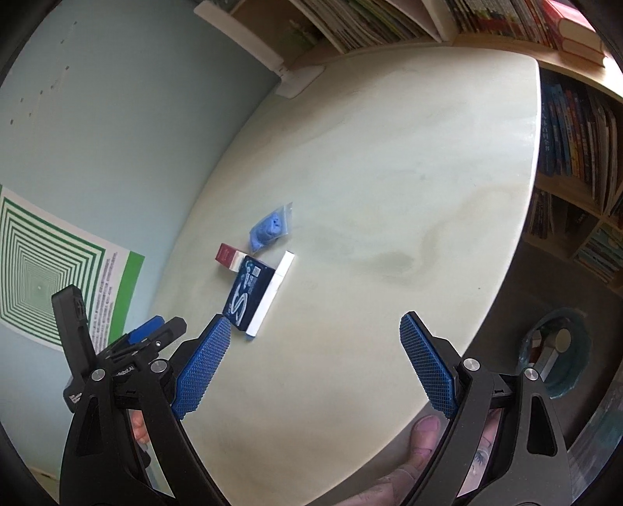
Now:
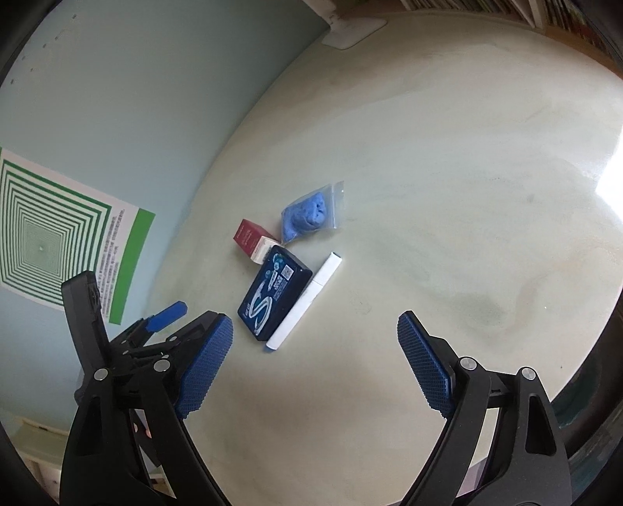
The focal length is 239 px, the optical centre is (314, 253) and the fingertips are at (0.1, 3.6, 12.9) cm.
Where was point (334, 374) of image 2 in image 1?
[298, 341]
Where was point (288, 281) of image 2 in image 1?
[257, 277]
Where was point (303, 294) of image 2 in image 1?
[269, 285]
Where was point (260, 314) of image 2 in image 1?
[239, 308]
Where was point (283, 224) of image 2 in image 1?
[250, 240]
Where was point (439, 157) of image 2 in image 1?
[356, 167]
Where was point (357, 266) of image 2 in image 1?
[305, 257]
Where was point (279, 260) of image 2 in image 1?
[250, 264]
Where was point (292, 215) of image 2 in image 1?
[257, 231]
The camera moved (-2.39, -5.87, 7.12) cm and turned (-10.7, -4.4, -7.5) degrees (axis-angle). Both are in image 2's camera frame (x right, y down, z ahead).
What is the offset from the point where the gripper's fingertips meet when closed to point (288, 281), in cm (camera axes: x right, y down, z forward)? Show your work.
Same point in image 1: (257, 277)
Lens distortion: small
Without the rotation = (257, 277) rotated by (10.7, 4.4, 7.5) degrees = (276, 226)
Shift in y = 226 - 281 = -55 px
Pixels from centre = 226 - 253 = -27 px
Depth = (focal length * move down - pixels from centre * move ahead) / shift = (239 * (-5.87) - (-27) * 7.12) / (-55) = (-1402.93 - (-192.24)) / (-55) = -1210.69 / (-55) = 22.0 cm
Right of the camera = (x - centre x) * depth / focal length = (288 - 314) * 22.0 / 239 = -2.4 cm
Down from the camera = (y - centre y) * depth / focal length = (281 - 253) * 22.0 / 239 = 2.6 cm
Offset = (right, down, depth) - fingertips = (-2.4, 2.6, 22.0) - (0.1, 3.6, 12.9) = (-2.5, -1.0, 9.1) cm
Would the fingertips close on that exact spot? no
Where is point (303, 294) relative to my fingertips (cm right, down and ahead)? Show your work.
Same point in image 1: (269, 285)
Lens distortion: small
Without the rotation = (269, 285) rotated by (10.7, 4.4, 7.5) degrees = (287, 235)
Shift in y = 235 - 294 = -59 px
Pixels from centre = 235 - 253 = -18 px
Depth = (focal length * move down - pixels from centre * move ahead) / shift = (239 * (-5.87) - (-18) * 7.12) / (-59) = (-1402.93 - (-128.16)) / (-59) = -1274.77 / (-59) = 21.6 cm
Right of the camera = (x - centre x) * depth / focal length = (303 - 314) * 21.6 / 239 = -1.0 cm
Down from the camera = (y - centre y) * depth / focal length = (294 - 253) * 21.6 / 239 = 3.7 cm
Offset = (right, down, depth) - fingertips = (-1.0, 3.7, 21.6) - (0.1, 3.6, 12.9) = (-1.1, 0.1, 8.7) cm
Would the fingertips close on that exact spot? no
